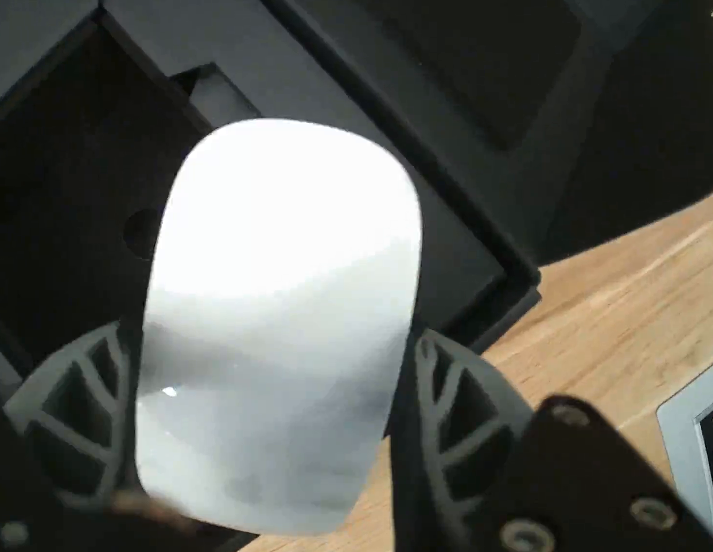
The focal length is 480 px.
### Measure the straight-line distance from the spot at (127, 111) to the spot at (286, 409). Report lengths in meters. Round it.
0.18

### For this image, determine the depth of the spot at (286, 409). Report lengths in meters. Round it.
0.11

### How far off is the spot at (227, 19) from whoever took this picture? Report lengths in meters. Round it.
0.14

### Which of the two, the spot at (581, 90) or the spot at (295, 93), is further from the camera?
spot at (581, 90)

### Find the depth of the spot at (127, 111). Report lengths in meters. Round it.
0.21

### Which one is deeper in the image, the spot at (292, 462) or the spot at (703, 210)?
spot at (703, 210)

